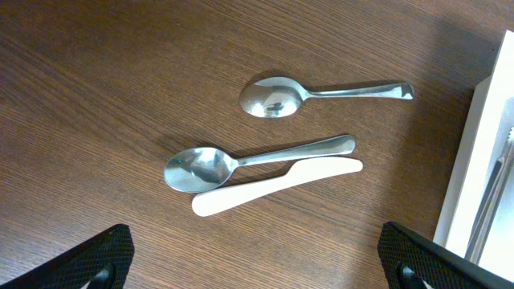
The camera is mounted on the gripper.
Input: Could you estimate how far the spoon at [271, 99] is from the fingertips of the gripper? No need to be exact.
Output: Looks like 19 cm.
